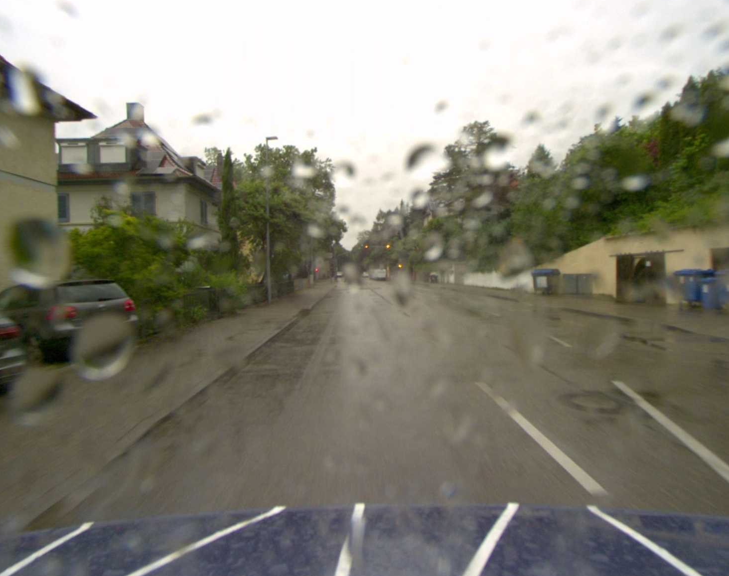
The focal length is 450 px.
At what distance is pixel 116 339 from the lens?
26.7ft

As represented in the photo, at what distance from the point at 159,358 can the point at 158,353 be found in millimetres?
750

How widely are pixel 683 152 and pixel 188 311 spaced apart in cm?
2261

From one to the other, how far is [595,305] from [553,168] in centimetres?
3857

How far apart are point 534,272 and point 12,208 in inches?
968

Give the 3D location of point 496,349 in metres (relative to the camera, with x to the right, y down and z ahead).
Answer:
(2.93, 1.37, 10.18)

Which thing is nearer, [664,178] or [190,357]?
[190,357]

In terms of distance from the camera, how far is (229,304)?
16.3 metres

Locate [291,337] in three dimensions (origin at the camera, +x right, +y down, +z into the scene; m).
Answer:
(-1.97, 1.30, 12.11)

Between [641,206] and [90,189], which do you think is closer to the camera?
[90,189]

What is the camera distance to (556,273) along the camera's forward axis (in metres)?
26.0

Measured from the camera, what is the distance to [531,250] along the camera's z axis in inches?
1056

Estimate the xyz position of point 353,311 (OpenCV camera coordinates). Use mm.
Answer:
(-483, 976, 18872)

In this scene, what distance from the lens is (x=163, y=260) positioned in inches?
476

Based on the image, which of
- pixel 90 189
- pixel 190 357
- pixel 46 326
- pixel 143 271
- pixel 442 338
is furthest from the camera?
pixel 90 189

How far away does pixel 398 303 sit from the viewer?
2528 cm

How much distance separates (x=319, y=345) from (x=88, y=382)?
4739mm

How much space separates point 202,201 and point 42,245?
13633 mm

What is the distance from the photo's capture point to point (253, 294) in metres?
20.6

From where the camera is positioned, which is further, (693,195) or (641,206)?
(641,206)

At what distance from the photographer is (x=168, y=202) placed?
22.9 m

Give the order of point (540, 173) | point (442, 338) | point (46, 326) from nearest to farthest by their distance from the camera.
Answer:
point (46, 326) < point (442, 338) < point (540, 173)

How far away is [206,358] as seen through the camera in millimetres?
9092
